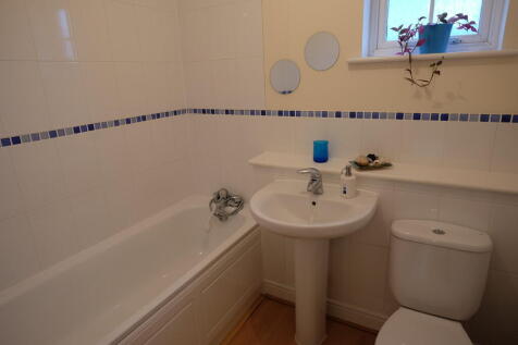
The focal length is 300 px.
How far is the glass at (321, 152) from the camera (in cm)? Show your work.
Opposite edges: (320, 139), (320, 163)
Actual size ≈ 13.4 cm
Apparent size = 163 − 139 = 24 px
Depth = focal length × actual size ÷ apparent size = 300 × 13.4 ÷ 24 = 167.5 cm
